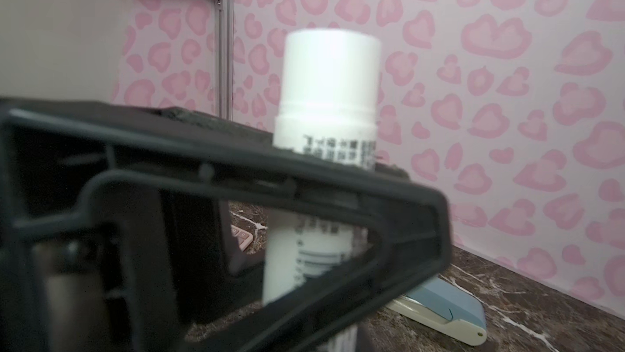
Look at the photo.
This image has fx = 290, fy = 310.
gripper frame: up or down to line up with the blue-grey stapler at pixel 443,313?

down

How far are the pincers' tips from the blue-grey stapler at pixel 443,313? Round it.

0.41 meters

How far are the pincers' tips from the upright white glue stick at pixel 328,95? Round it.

0.07 meters

